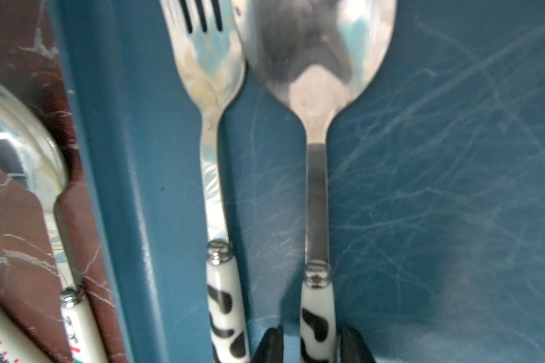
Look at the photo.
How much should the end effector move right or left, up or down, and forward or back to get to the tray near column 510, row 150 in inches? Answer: Shift 2.0 inches right, 2.6 inches up and 0.1 inches forward.
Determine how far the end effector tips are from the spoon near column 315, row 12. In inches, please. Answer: 3.8 inches from the fingertips.
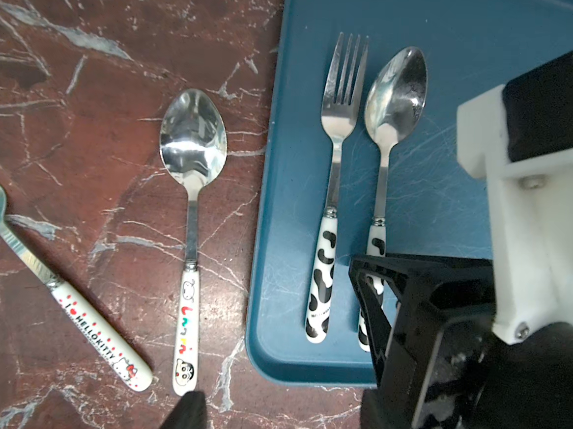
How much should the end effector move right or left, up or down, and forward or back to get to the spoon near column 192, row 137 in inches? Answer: Shift 1.9 inches left, 1.7 inches up and 4.4 inches forward.
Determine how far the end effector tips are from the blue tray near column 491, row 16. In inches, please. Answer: 9.7 inches from the fingertips.
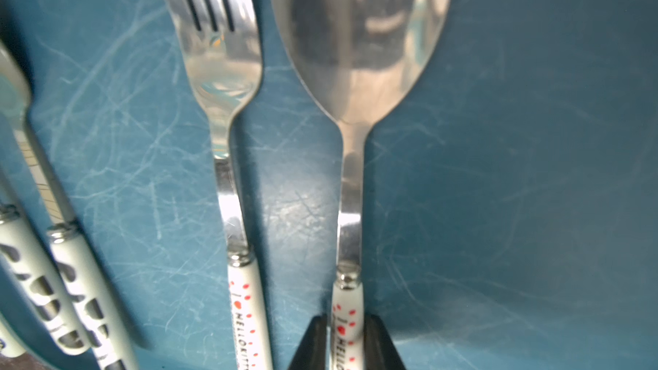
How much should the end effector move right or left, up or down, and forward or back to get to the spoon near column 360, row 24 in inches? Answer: Shift 0.1 inches right, 3.7 inches up and 0.2 inches forward.
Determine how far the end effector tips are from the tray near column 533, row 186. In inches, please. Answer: 3.1 inches from the fingertips.
